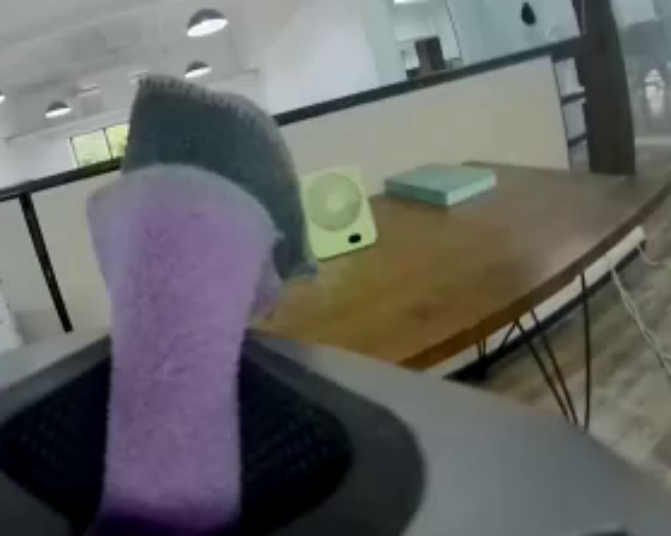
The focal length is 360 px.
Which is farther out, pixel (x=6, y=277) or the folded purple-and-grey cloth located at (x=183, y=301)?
pixel (x=6, y=277)
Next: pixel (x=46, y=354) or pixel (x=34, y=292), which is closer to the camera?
pixel (x=46, y=354)
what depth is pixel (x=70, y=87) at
roughly 458.6 centimeters
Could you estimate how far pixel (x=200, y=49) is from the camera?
roughly 535.1 centimeters
